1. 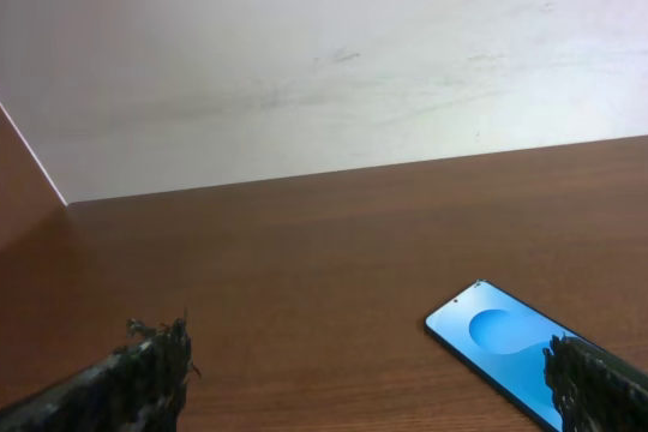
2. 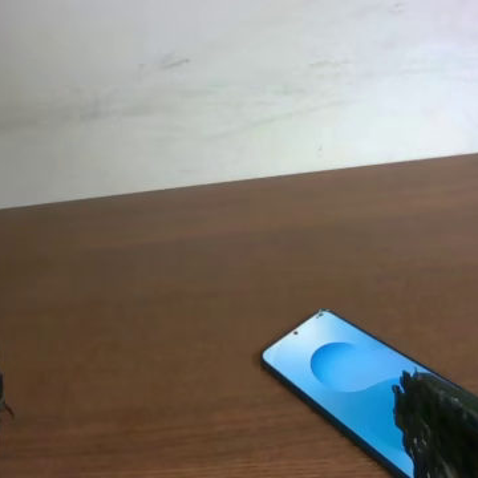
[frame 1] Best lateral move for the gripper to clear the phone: left.
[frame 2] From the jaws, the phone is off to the right as seen in the photo.
